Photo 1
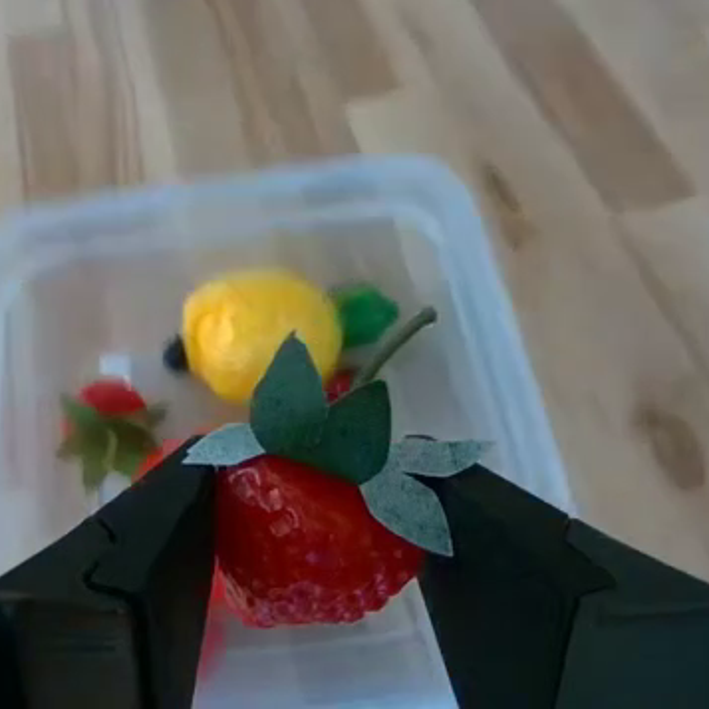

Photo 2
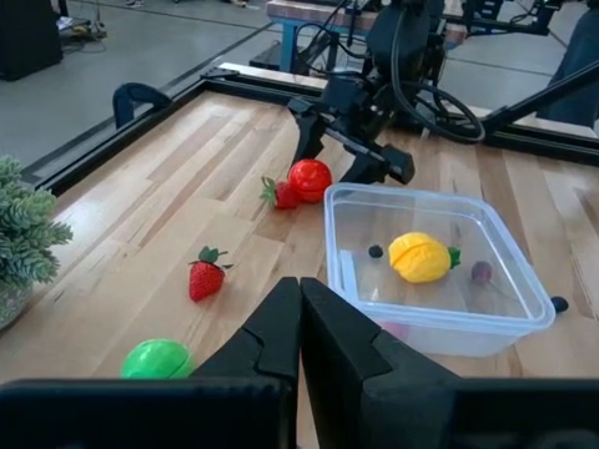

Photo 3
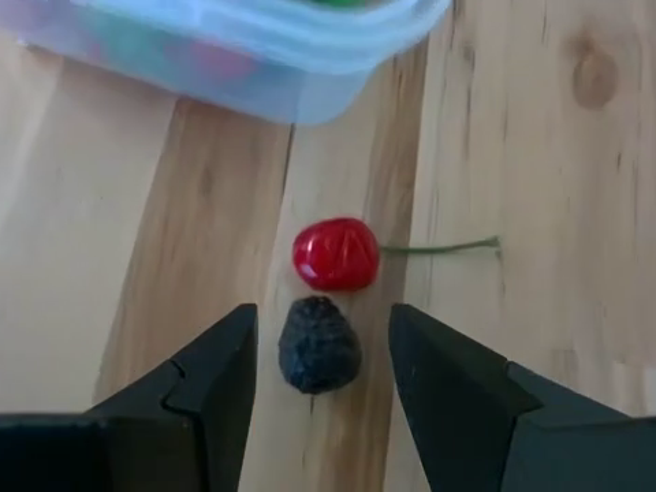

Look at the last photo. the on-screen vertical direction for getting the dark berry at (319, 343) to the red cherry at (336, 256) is up
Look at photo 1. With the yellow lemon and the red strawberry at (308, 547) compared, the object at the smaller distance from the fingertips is the red strawberry.
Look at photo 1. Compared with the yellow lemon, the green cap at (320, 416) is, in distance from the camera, closer.
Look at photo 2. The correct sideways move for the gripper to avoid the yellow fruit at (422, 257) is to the left.
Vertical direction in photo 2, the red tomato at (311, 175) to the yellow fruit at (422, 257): down.
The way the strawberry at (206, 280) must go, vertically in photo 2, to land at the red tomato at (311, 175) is up.
